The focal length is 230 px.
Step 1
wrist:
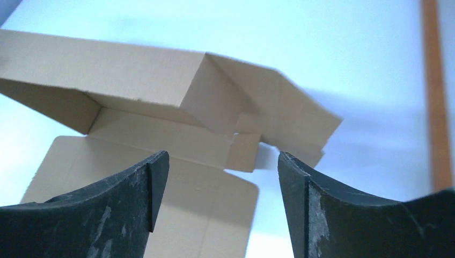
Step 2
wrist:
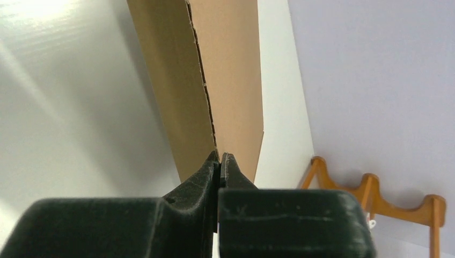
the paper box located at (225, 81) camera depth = 7.1 inches
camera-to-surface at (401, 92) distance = 19.7 inches
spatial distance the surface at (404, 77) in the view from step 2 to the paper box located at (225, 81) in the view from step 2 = 18.9 inches
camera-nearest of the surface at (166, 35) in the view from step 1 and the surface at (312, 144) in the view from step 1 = the surface at (312, 144) in the view from step 1
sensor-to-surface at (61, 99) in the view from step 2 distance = 8.5 inches
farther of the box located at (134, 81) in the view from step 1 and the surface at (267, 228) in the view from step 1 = the surface at (267, 228) in the view from step 1
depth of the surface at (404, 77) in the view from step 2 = 19.0 inches
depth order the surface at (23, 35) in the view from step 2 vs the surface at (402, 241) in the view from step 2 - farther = the surface at (402, 241) in the view from step 2
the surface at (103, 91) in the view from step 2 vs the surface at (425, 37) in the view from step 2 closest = the surface at (103, 91) in the view from step 2
